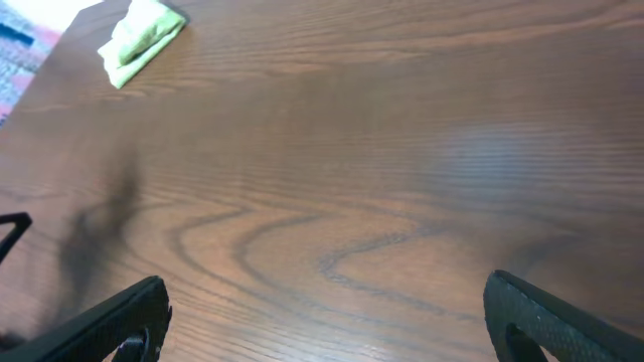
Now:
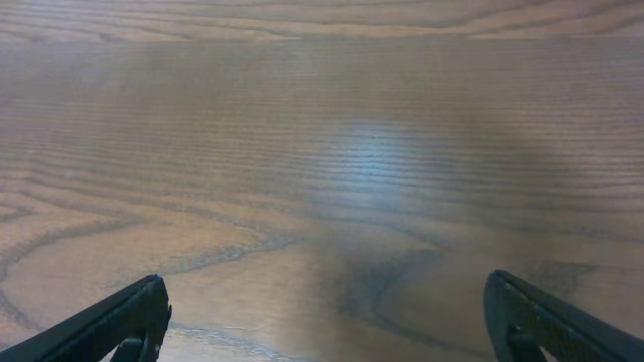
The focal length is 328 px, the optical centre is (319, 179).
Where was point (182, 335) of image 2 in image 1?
[368, 295]
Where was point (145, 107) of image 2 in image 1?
[311, 127]
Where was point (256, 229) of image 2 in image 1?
[413, 219]
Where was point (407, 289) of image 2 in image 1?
[547, 266]
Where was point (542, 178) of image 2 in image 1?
out of view
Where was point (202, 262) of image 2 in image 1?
[375, 244]
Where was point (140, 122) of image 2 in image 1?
[309, 139]
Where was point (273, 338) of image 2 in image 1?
[437, 299]
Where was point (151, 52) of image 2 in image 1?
[306, 81]
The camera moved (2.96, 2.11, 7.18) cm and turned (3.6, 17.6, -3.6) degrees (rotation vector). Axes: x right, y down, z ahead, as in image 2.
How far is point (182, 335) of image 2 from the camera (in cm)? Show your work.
Same point in image 1: (368, 295)
Lens distortion: small
With the camera's turn undone = (368, 295) rotated by (-3.6, -17.6, 3.6) degrees = (258, 319)
Parallax in x = 258 - 182 = 76 px
Pixels from centre = 258 - 319 = -61 px
Depth = (focal length * move right - pixels from centre * move ahead) / parallax = (328 * 2.96 - (-61) * 7.18) / 76 = (970.88 - (-437.98)) / 76 = 1408.86 / 76 = 18.5 cm
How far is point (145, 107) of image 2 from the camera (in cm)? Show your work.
Same point in image 1: (311, 127)
Lens distortion: small
With the camera's turn undone = (311, 127) rotated by (-3.6, -17.6, 3.6) degrees = (210, 142)
Parallax in x = 210 - 145 = 65 px
Pixels from centre = 210 - 319 = -109 px
Depth = (focal length * move right - pixels from centre * move ahead) / parallax = (328 * 2.96 - (-109) * 7.18) / 65 = (970.88 - (-782.62)) / 65 = 1753.5 / 65 = 27.0 cm
